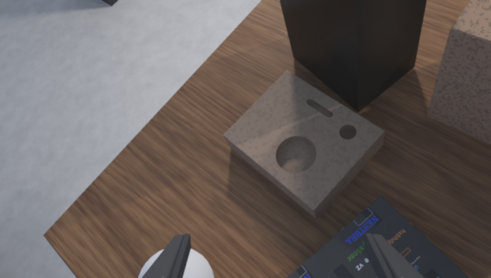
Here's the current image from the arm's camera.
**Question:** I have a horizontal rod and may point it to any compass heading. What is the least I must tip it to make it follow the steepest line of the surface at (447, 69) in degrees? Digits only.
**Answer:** 90

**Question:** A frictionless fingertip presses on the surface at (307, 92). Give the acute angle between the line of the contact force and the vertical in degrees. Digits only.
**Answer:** 0

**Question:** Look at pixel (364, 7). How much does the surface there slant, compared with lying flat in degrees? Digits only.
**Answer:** 90

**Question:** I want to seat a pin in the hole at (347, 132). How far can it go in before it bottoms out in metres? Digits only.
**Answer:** 0.012

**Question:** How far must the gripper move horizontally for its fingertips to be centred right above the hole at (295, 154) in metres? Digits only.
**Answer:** 0.102

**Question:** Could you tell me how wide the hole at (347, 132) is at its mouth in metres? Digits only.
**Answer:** 0.013

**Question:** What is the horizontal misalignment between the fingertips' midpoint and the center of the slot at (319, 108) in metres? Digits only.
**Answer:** 0.142

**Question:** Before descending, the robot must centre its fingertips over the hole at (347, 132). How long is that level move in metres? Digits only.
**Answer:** 0.121

